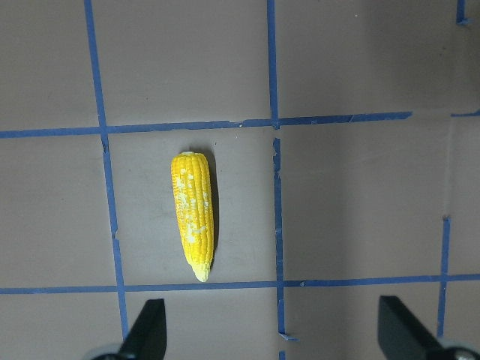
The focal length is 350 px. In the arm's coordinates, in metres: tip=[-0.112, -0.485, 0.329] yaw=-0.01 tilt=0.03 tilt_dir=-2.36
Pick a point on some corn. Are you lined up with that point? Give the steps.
Corn: pixel (190, 175)
Spot straight below the gripper: (257, 190)
Gap right in the picture ≈ -0.084 m
Gap up in the picture ≈ 0.028 m
Picture right, in the arm's axes = (cos(yaw), sin(yaw)) = (cos(-0.01), sin(-0.01)) = (1.000, -0.010)
Picture up, in the arm's axes = (-sin(yaw), cos(yaw)) = (0.010, 1.000)
Move = gap right × picture right + gap up × picture up = -0.084 × (1.000, -0.010) + 0.028 × (0.010, 1.000) = (-0.084, 0.029) m
Target = tip + move = (-0.112, -0.485) + (-0.084, 0.029) = (-0.196, -0.456) m
Length of the move = √((-0.084)² + 0.029²) = 0.089 m
Lined up (within 0.02 m)? 0.089 ≥ 0.02, so no
